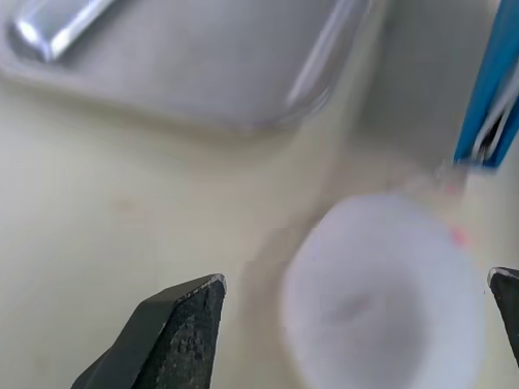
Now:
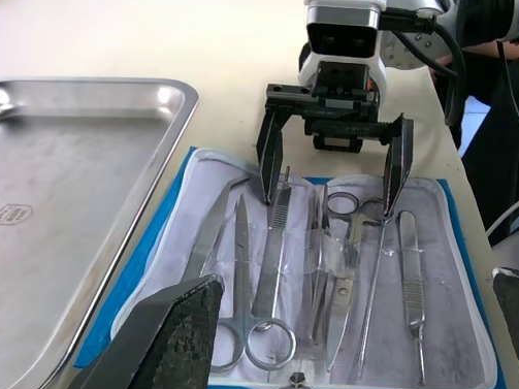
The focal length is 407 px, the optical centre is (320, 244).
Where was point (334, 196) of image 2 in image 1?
out of view
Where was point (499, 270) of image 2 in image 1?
on the gripper
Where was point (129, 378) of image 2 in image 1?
on the gripper
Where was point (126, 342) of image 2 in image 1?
on the gripper
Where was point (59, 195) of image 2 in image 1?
out of view
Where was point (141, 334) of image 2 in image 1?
on the gripper
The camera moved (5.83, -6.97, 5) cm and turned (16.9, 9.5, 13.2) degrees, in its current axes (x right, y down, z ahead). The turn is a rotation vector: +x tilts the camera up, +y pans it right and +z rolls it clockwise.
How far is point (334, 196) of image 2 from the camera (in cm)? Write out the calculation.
Match in image 1: out of view, so can't triangulate
Depth: about 26.6 cm
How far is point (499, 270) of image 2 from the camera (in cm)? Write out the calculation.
Match in image 1: it moves with the camera, so can't triangulate
Depth: about 10.3 cm
